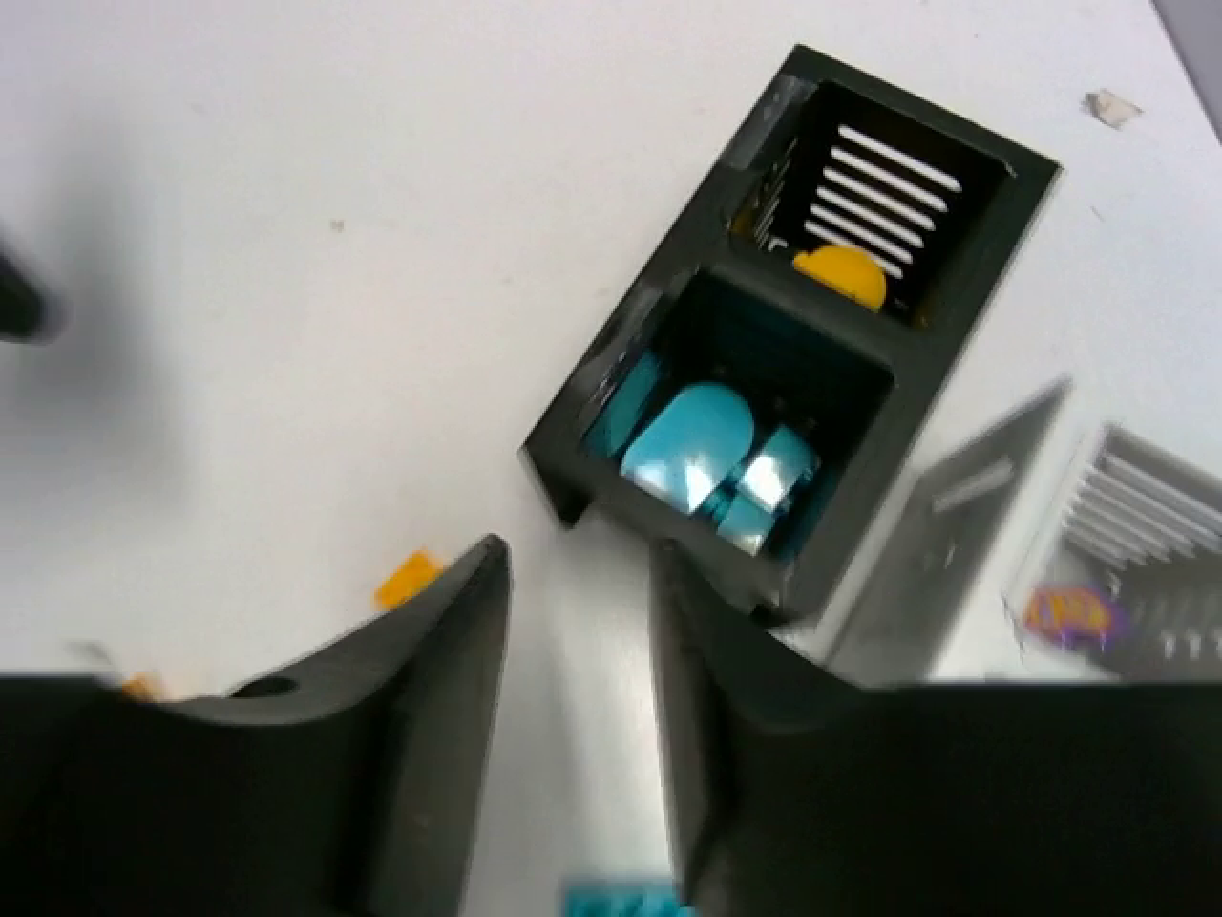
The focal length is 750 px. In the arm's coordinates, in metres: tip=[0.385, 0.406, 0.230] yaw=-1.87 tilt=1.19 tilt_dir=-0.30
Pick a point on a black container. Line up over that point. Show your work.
Black container: pixel (837, 157)
Spot straight below the gripper: (593, 640)
Offset right in the image ≈ 0.098 m
Offset up in the image ≈ 0.184 m
Image right, in the arm's axes = (cos(yaw), sin(yaw)) = (cos(-1.87), sin(-1.87)) = (-0.295, -0.956)
Image up, in the arm's axes = (-sin(yaw), cos(yaw)) = (0.956, -0.295)
Move = offset right · image right + offset up · image up = 0.098 · (-0.295, -0.956) + 0.184 · (0.956, -0.295) = (0.147, -0.148) m
Target = tip + move = (0.385, 0.406) + (0.147, -0.148) = (0.532, 0.258) m
Length of the move = √(0.147² + (-0.148)²) = 0.209 m
Lined up already (within 0.02 m)? 0.209 ≥ 0.02, so no
